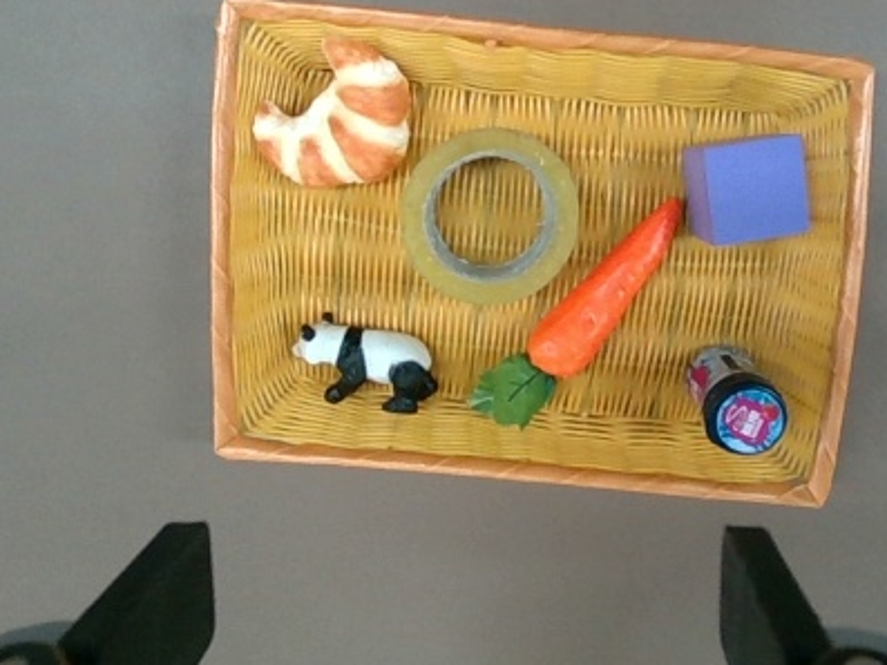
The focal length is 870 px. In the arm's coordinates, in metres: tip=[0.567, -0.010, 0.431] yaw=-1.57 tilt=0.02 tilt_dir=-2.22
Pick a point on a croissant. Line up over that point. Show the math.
Croissant: at (347, 139)
Going straight down, the gripper lands at: (495, 287)
Error right in the picture ≈ -0.088 m
Error up in the picture ≈ 0.095 m
Picture right, in the arm's axes = (cos(yaw), sin(yaw)) = (cos(-1.57), sin(-1.57)) = (0.001, -1.000)
Picture up, in the arm's axes = (-sin(yaw), cos(yaw)) = (1.000, 0.001)
Move = error right × picture right + error up × picture up = -0.088 × (0.001, -1.000) + 0.095 × (1.000, 0.001) = (0.095, 0.088) m
Goal = tip + move = (0.567, -0.010) + (0.095, 0.088) = (0.662, 0.078) m
Distance to move = √(0.095² + 0.088²) = 0.129 m
Lined up already (within 0.02 m)? 0.129 ≥ 0.02, so no
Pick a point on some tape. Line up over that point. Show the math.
Tape: at (481, 284)
Going straight down, the gripper lands at: (495, 287)
Error right in the picture ≈ -0.008 m
Error up in the picture ≈ 0.003 m
Picture right, in the arm's axes = (cos(yaw), sin(yaw)) = (cos(-1.57), sin(-1.57)) = (0.001, -1.000)
Picture up, in the arm's axes = (-sin(yaw), cos(yaw)) = (1.000, 0.001)
Move = error right × picture right + error up × picture up = -0.008 × (0.001, -1.000) + 0.003 × (1.000, 0.001) = (0.003, 0.008) m
Goal = tip + move = (0.567, -0.010) + (0.003, 0.008) = (0.570, -0.002) m
Distance to move = √(0.003² + 0.008²) = 0.009 m
Lined up already (within 0.02 m)? 0.009 < 0.02, so yes
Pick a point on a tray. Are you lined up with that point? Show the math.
Tray: at (615, 105)
Going straight down, the gripper lands at: (495, 287)
Error right in the picture ≈ 0.082 m
Error up in the picture ≈ 0.115 m
Picture right, in the arm's axes = (cos(yaw), sin(yaw)) = (cos(-1.57), sin(-1.57)) = (0.001, -1.000)
Picture up, in the arm's axes = (-sin(yaw), cos(yaw)) = (1.000, 0.001)
Move = error right × picture right + error up × picture up = 0.082 × (0.001, -1.000) + 0.115 × (1.000, 0.001) = (0.115, -0.082) m
Goal = tip + move = (0.567, -0.010) + (0.115, -0.082) = (0.682, -0.092) m
Distance to move = √(0.115² + (-0.082)²) = 0.141 m
Lined up (within 0.02 m)? 0.141 ≥ 0.02, so no
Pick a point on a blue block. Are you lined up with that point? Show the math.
Blue block: at (745, 184)
Going straight down, the gripper lands at: (495, 287)
Error right in the picture ≈ 0.152 m
Error up in the picture ≈ 0.063 m
Picture right, in the arm's axes = (cos(yaw), sin(yaw)) = (cos(-1.57), sin(-1.57)) = (0.001, -1.000)
Picture up, in the arm's axes = (-sin(yaw), cos(yaw)) = (1.000, 0.001)
Move = error right × picture right + error up × picture up = 0.152 × (0.001, -1.000) + 0.063 × (1.000, 0.001) = (0.063, -0.152) m
Goal = tip + move = (0.567, -0.010) + (0.063, -0.152) = (0.630, -0.162) m
Distance to move = √(0.063² + (-0.152)²) = 0.165 m
Lined up (within 0.02 m)? 0.165 ≥ 0.02, so no
